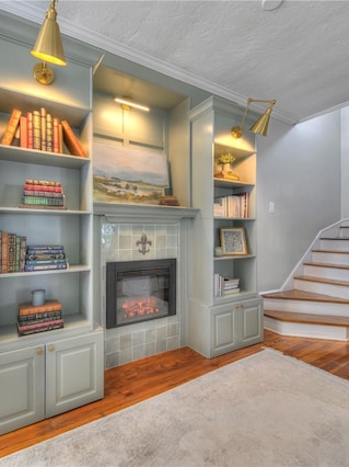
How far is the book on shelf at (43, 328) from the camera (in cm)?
174.8
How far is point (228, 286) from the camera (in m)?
2.699
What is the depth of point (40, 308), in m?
1.808
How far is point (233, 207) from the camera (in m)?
2.824
